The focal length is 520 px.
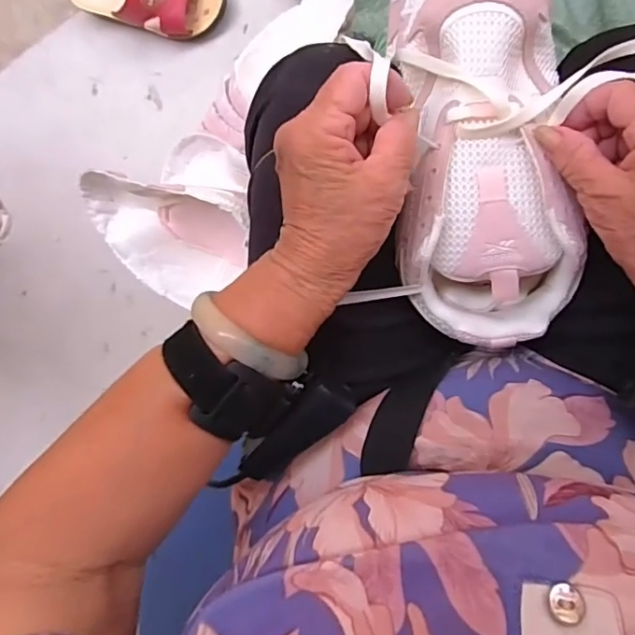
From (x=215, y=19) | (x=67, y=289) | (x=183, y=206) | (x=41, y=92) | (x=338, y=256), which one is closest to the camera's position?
(x=338, y=256)

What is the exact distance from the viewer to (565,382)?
31.3 cm

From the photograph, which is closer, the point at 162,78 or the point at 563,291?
the point at 563,291

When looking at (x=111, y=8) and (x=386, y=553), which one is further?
(x=111, y=8)

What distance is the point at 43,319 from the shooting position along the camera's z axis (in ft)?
3.133

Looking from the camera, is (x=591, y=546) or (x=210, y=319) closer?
(x=591, y=546)

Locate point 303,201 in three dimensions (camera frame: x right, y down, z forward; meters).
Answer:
(-0.005, -0.057, 0.246)

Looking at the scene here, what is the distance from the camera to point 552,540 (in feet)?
0.652

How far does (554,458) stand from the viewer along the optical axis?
0.276 m

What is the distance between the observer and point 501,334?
0.308m

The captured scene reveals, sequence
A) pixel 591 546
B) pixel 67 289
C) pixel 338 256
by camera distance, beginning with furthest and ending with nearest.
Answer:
1. pixel 67 289
2. pixel 338 256
3. pixel 591 546

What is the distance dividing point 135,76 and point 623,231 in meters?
0.764

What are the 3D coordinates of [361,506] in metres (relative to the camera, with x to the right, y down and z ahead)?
(0.021, 0.078, 0.235)

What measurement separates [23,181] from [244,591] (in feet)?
2.754

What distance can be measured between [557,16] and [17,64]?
80.0cm

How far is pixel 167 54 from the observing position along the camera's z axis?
2.526 ft

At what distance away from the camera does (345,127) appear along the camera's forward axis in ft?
0.778

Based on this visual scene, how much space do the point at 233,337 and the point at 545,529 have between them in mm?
156

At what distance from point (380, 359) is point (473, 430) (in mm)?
77

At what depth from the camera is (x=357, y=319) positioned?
33.4 cm

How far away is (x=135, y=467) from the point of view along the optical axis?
0.856 feet

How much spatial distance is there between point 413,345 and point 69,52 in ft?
2.455

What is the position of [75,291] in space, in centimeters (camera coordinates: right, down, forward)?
(-39.9, -5.4, 93.5)
